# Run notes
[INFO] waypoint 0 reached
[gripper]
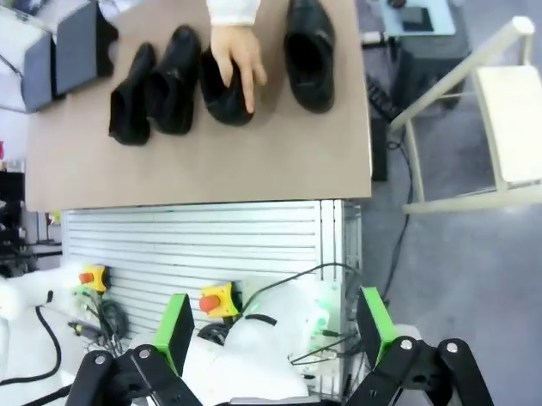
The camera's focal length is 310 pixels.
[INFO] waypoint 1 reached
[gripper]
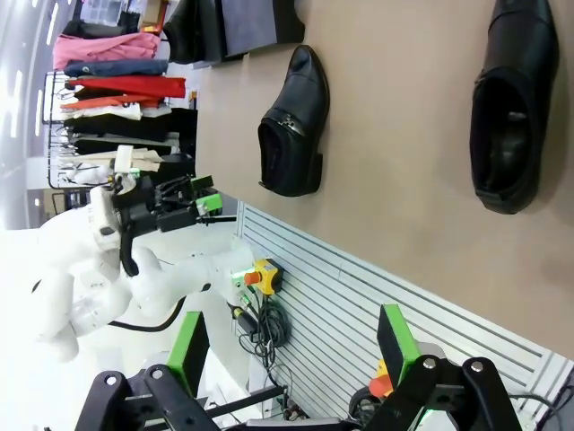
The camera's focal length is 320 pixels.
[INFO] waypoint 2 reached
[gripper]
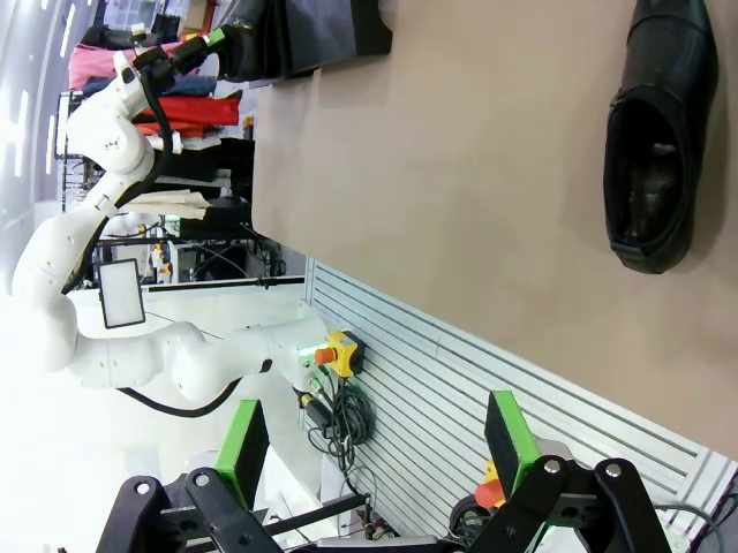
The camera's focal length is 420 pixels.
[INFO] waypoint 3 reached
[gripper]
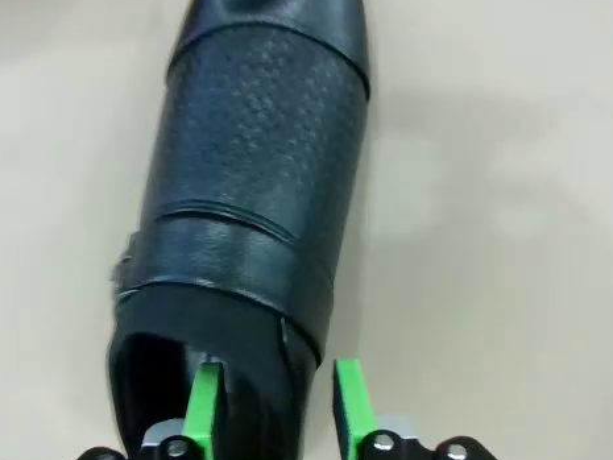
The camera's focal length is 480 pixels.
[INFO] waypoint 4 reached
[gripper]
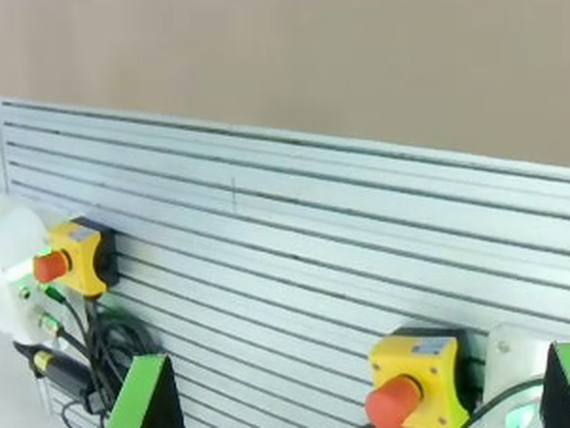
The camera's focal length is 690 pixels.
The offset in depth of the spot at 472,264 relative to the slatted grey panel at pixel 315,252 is -105 mm.
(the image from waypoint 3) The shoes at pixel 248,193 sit 147 mm from the camera.
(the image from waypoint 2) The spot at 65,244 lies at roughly 595 mm from the camera.
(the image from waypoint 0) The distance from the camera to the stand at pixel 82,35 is 681 mm.
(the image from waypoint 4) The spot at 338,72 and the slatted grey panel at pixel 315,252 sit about 272 mm from each other.
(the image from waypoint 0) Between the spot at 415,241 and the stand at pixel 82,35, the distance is 1481 mm.
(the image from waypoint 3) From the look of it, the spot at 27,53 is 226 mm from the camera.
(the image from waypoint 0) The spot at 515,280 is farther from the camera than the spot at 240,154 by 493 mm.
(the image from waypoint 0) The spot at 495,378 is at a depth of 1104 mm.
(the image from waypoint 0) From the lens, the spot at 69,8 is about 2231 mm away.
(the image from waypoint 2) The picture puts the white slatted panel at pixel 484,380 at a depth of 651 mm.
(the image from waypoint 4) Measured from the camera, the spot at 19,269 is 902 mm away.
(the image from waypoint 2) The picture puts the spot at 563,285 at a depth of 388 mm.
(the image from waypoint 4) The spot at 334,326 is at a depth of 693 mm.
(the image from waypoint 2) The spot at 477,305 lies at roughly 484 mm from the camera.
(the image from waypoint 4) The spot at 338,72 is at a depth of 437 mm.
